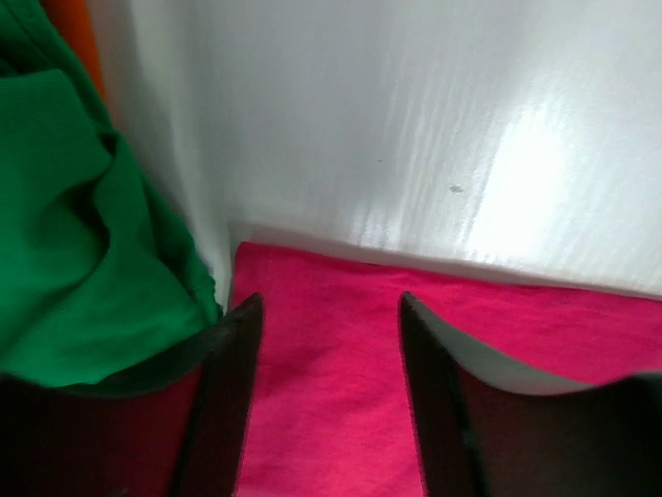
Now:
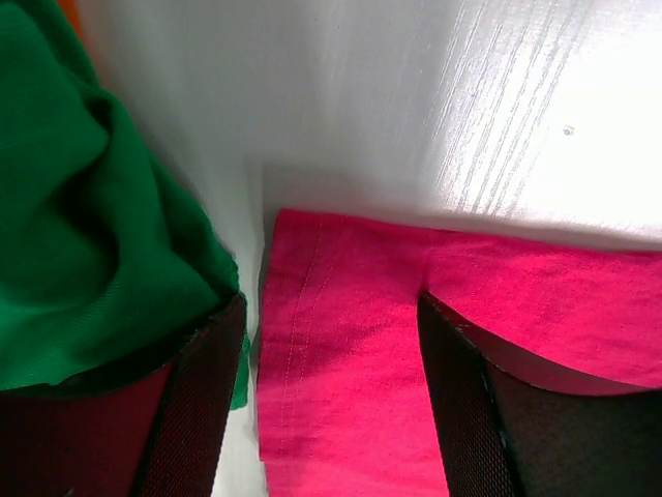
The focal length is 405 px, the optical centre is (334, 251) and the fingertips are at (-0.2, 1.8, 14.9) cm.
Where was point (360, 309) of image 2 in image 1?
[311, 331]
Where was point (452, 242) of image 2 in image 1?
[377, 273]
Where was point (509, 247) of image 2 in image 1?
[422, 279]
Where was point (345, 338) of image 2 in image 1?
[301, 359]
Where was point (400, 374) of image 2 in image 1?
[351, 398]
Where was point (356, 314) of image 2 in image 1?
[308, 336]
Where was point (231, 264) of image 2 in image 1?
[208, 279]
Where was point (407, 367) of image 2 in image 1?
[356, 390]
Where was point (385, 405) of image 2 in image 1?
[340, 431]
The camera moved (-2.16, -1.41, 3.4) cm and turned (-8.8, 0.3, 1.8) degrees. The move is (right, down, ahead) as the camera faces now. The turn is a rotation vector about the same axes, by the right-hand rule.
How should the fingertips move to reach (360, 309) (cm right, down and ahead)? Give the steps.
Same point in image 1: (311, 331)
Lens distortion: small
With the camera's turn undone = (311, 331) rotated by (8.8, -0.3, -1.8) degrees = (311, 269)
Parallax in x = 311 - 360 = -49 px
Pixels from centre = 311 - 334 = -23 px
Depth = (focal length · move right - pixels from centre · move ahead) / parallax = (405 · (-2.16) - (-23) · 3.4) / (-49) = (-874.8 - (-78.2)) / (-49) = -796.6 / (-49) = 16.3 cm
Right of the camera = (x - centre x) · depth / focal length = (360 - 334) · 16.3 / 405 = 1.0 cm
Down from the camera = (y - centre y) · depth / focal length = (309 - 251) · 16.3 / 405 = 2.3 cm
From the fingertips = (right, down, depth) - fingertips = (1.0, 2.3, 16.3) - (-0.2, 1.8, 14.9) = (1.2, 0.5, 1.4) cm
Would closing now pinch that exact spot? maybe
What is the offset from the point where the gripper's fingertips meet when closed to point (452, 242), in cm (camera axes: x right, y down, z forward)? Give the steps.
Same point in image 1: (377, 273)
Lens distortion: small
With the camera's turn undone = (377, 273) rotated by (8.8, -0.3, -1.8) degrees = (375, 209)
Parallax in x = 375 - 452 = -77 px
Pixels from centre = 375 - 334 = 41 px
Depth = (focal length · move right - pixels from centre · move ahead) / parallax = (405 · (-2.16) - 41 · 3.4) / (-77) = (-874.8 - 139.4) / (-77) = -1014.2 / (-77) = 13.2 cm
Right of the camera = (x - centre x) · depth / focal length = (452 - 334) · 13.2 / 405 = 3.8 cm
Down from the camera = (y - centre y) · depth / focal length = (242 - 251) · 13.2 / 405 = -0.3 cm
From the fingertips = (right, down, depth) - fingertips = (3.8, -0.3, 13.2) - (-0.2, 1.8, 14.9) = (4.0, -2.1, -1.7) cm
Would closing now pinch that exact spot? no
